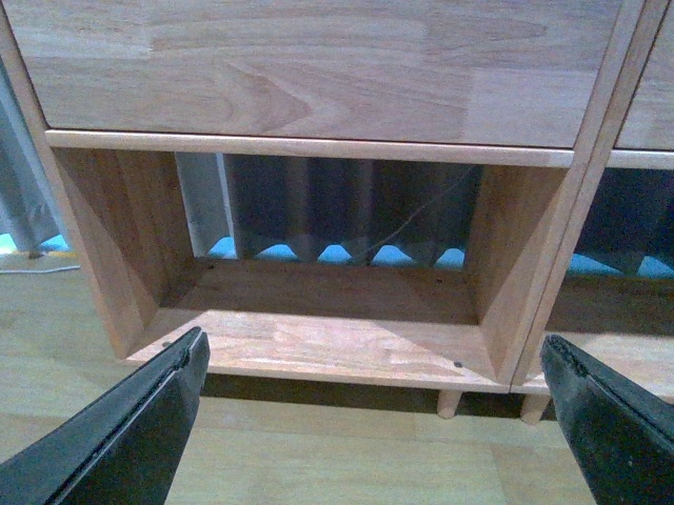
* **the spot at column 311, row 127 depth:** 0.406m
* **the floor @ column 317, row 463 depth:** 0.629m
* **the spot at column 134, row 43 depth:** 0.381m
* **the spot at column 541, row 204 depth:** 0.468m
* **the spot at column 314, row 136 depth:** 0.409m
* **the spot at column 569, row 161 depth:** 0.398m
